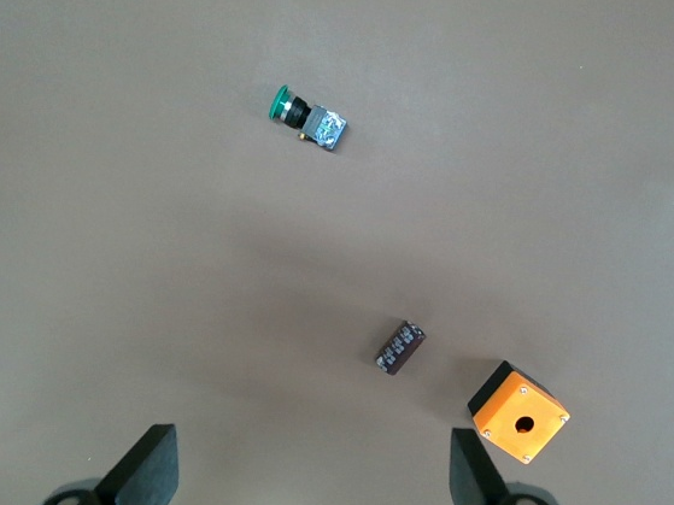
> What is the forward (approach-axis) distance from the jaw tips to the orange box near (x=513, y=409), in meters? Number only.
0.338
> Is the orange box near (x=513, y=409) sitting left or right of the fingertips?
right
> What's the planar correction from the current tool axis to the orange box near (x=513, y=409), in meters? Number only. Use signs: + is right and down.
[0.196, 0.136]
